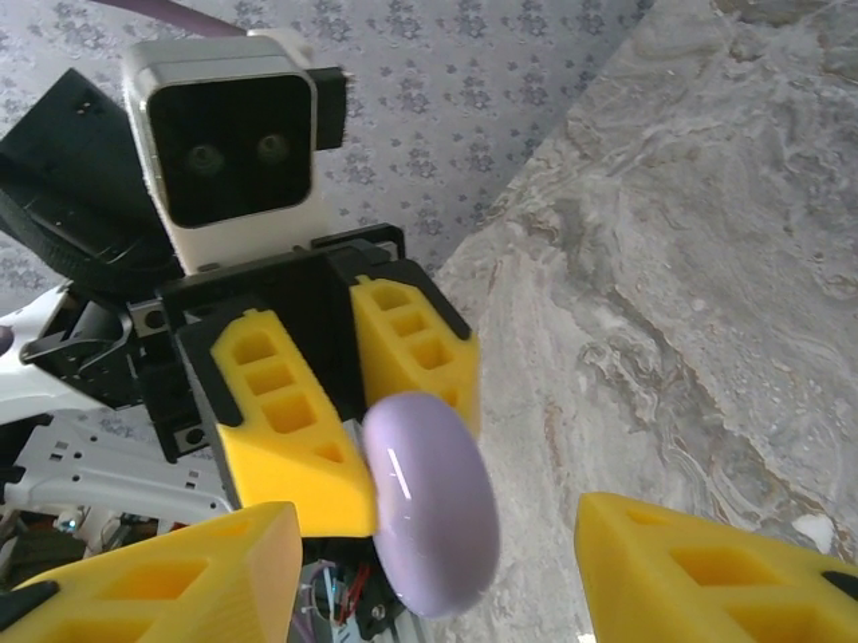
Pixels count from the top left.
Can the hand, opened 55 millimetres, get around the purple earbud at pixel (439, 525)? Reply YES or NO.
YES
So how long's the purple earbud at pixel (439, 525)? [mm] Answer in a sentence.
It's 45 millimetres long.
